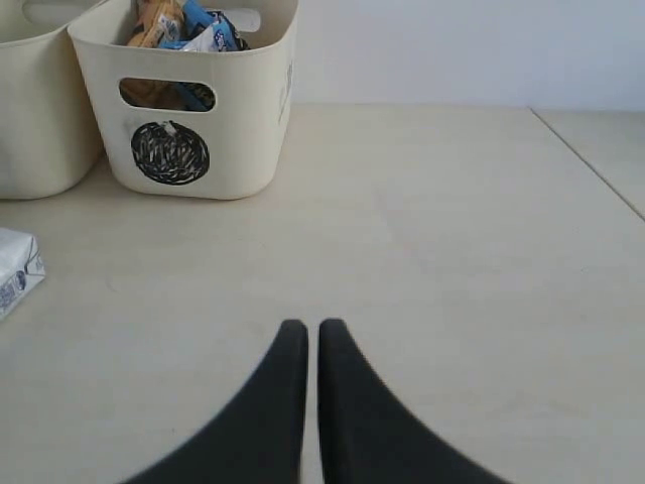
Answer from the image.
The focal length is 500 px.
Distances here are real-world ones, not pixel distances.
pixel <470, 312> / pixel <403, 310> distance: 5.0 cm
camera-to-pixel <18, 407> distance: 29.1 cm
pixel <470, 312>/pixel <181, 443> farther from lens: Pixel <470, 312>
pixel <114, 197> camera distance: 47.1 cm
